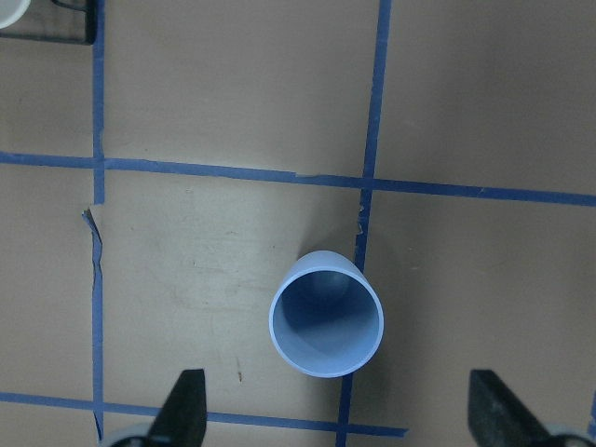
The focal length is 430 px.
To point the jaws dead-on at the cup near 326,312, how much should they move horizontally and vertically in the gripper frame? right by 0.9 cm, then down by 4.7 cm
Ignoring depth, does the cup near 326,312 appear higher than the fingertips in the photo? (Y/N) Y
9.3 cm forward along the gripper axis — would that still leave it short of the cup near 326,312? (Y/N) Y
